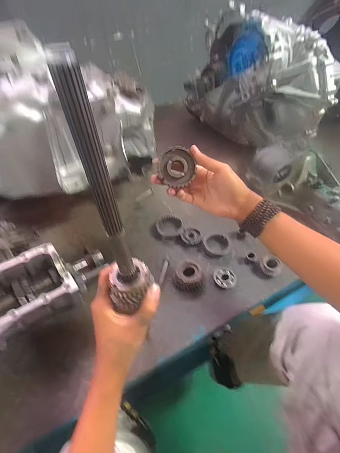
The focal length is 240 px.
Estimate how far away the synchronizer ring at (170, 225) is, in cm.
69.3
